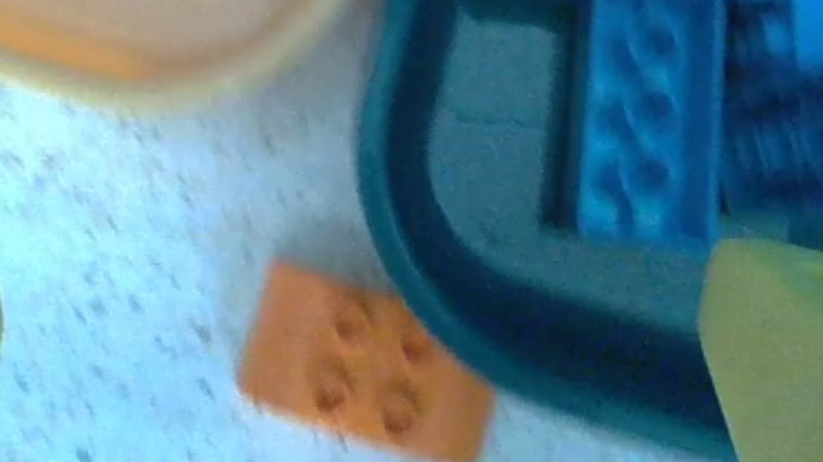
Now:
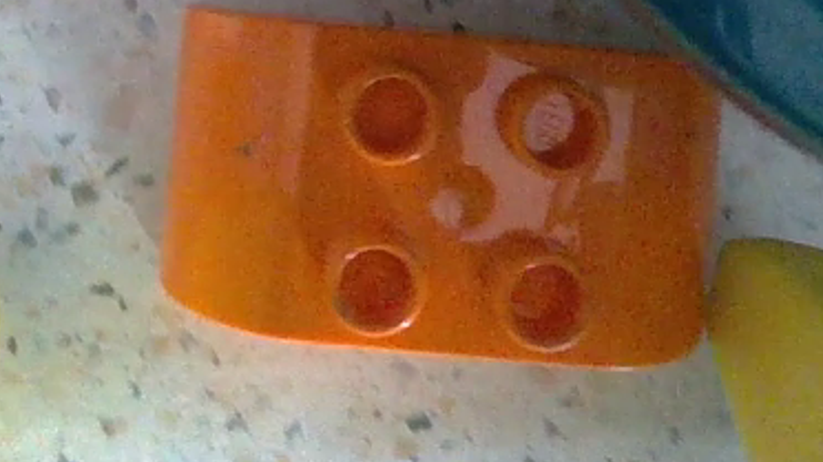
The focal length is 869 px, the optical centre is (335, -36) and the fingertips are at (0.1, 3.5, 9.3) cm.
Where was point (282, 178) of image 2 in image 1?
[299, 340]
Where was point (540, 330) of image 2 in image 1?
[395, 427]
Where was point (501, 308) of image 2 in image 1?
[380, 414]
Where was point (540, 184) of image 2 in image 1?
[406, 365]
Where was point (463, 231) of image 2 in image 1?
[371, 377]
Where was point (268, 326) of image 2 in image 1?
[280, 402]
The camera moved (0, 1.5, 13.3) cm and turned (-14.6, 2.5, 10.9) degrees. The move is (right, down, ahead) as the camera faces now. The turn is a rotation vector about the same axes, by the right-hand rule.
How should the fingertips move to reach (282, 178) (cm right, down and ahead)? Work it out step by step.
Same point in image 1: (299, 340)
Lens distortion: too large to triangulate
Estimated depth ~ 8.6 cm
Right of the camera = (x - centre x) * depth / focal length = (282 - 335) * 8.6 / 869 = -0.5 cm
Down from the camera = (y - centre y) * depth / focal length = (178 - (-36)) * 8.6 / 869 = 2.1 cm
From the fingertips = (right, down, depth) - fingertips = (-0.5, 2.1, 8.6) - (0.1, 3.5, 9.3) = (-0.6, -1.4, -0.7) cm
Between the fingers? maybe
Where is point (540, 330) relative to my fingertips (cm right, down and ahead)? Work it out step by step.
Same point in image 1: (395, 427)
Lens distortion: small
With the camera's turn undone = (395, 427) rotated by (14.6, -2.5, -10.9) degrees = (412, 158)
Parallax in y = 158 - 330 = -172 px
Pixels from centre = 158 - (-36) = 194 px
Depth = (focal length * move down - pixels from centre * move ahead) / parallax = (869 * 1.5 - 194 * 13.3) / (-172) = (1303.5 - 2580.2) / (-172) = -1276.7 / (-172) = 7.4 cm
Right of the camera = (x - centre x) * depth / focal length = (540 - 335) * 7.4 / 869 = 1.7 cm
Down from the camera = (y - centre y) * depth / focal length = (330 - (-36)) * 7.4 / 869 = 3.1 cm
From the fingertips = (right, down, depth) - fingertips = (1.7, 3.1, 7.4) - (0.1, 3.5, 9.3) = (1.6, -0.4, -1.9) cm
Between the fingers? maybe
